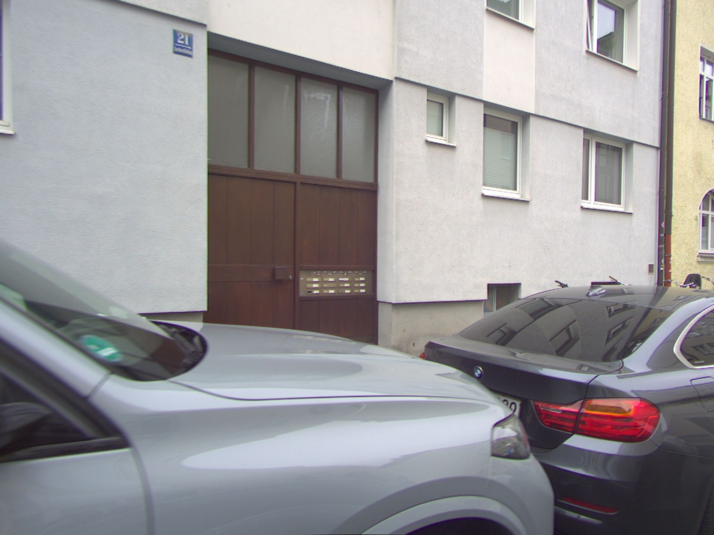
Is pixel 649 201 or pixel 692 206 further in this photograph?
pixel 692 206

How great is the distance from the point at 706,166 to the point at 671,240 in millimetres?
2481

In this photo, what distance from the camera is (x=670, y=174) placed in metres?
9.79

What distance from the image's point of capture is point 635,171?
9052mm

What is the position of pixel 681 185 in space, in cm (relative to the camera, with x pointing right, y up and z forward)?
(801, 186, 1005)

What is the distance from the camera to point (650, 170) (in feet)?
30.4

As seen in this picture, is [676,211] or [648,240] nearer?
[648,240]

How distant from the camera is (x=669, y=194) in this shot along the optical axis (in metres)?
9.82

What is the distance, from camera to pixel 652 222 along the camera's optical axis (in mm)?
9316

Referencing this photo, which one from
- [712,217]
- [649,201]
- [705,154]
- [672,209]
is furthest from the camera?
[712,217]

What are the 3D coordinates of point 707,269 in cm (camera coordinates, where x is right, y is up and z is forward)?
(925, -6, 1072)

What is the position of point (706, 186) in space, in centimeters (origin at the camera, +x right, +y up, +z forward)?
(931, 198, 1085)

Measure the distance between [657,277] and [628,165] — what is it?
2537 mm

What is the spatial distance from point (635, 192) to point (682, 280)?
241cm

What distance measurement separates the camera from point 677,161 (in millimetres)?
9990

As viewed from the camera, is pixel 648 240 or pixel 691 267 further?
pixel 691 267

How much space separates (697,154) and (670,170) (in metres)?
1.36

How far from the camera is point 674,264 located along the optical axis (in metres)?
9.92

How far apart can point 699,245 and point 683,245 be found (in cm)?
147

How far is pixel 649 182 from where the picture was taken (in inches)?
364

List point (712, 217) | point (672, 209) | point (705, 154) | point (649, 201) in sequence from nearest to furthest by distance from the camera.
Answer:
point (649, 201) < point (672, 209) < point (705, 154) < point (712, 217)

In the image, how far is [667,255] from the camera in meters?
9.79

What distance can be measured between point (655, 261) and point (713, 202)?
159 inches
